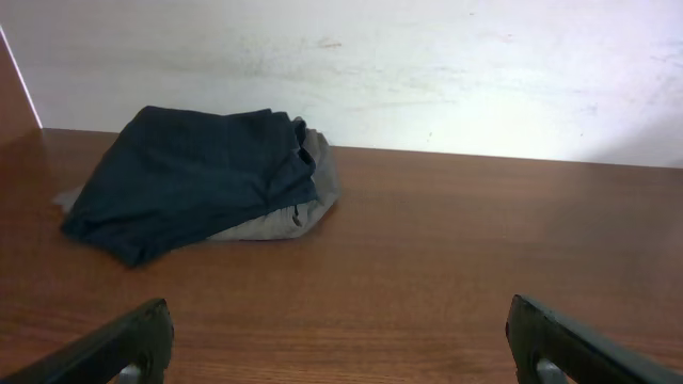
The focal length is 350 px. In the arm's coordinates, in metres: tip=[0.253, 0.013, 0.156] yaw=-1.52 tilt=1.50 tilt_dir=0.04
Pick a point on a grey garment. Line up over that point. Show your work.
Grey garment: pixel (290, 222)
Going straight down, the gripper lands: below the picture
Error right in the picture ≈ -0.045 m
Error up in the picture ≈ 0.239 m
Picture right, in the arm's axes = (cos(yaw), sin(yaw)) = (cos(-1.52), sin(-1.52)) = (0.051, -0.999)
Picture up, in the arm's axes = (-sin(yaw), cos(yaw)) = (0.999, 0.051)
Move = error right · picture right + error up · picture up = -0.045 · (0.051, -0.999) + 0.239 · (0.999, 0.051) = (0.236, 0.057) m
New position = tip + move = (0.253, 0.013) + (0.236, 0.057) = (0.489, 0.070) m
Distance to move = √(0.236² + 0.057²) = 0.243 m
Already lined up (within 0.02 m)? 0.243 ≥ 0.02, so no
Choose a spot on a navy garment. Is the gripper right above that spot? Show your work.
Navy garment: pixel (200, 171)
Going straight down, the gripper lands: below the picture
Error right in the picture ≈ -0.156 m
Error up in the picture ≈ 0.293 m
Picture right, in the arm's axes = (cos(yaw), sin(yaw)) = (cos(-1.52), sin(-1.52)) = (0.051, -0.999)
Picture up, in the arm's axes = (-sin(yaw), cos(yaw)) = (0.999, 0.051)
Move = error right · picture right + error up · picture up = -0.156 · (0.051, -0.999) + 0.293 · (0.999, 0.051) = (0.285, 0.171) m
New position = tip + move = (0.253, 0.013) + (0.285, 0.171) = (0.538, 0.184) m
Distance to move = √(0.285² + 0.171²) = 0.332 m
Lined up (within 0.02 m)? 0.332 ≥ 0.02, so no
